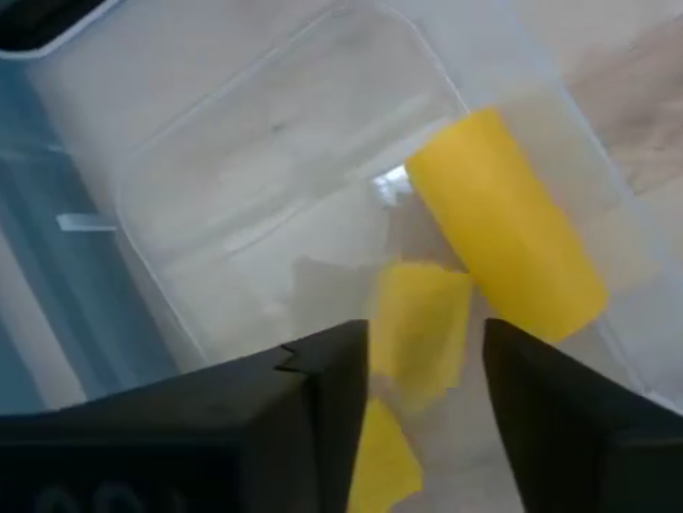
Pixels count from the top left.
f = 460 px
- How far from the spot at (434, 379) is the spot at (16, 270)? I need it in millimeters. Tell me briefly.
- About 157 millimetres apart.
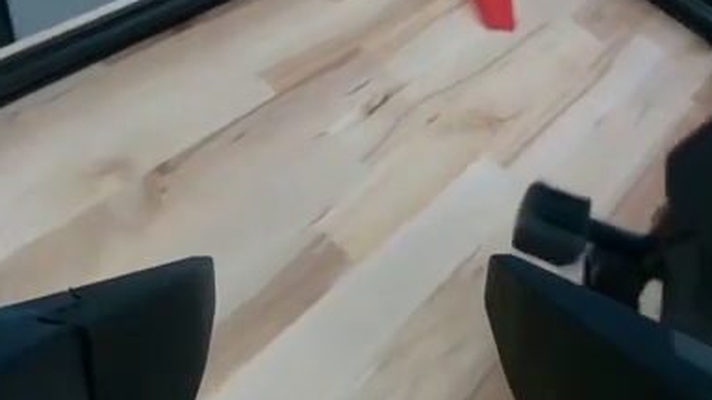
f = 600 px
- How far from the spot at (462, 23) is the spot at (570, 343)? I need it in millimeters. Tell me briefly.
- About 501 millimetres apart.
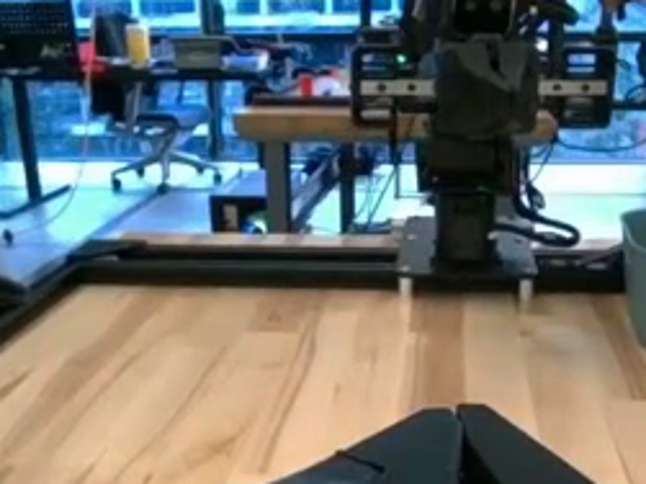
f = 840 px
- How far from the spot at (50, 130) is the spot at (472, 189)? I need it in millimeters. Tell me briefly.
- About 4690 millimetres apart.
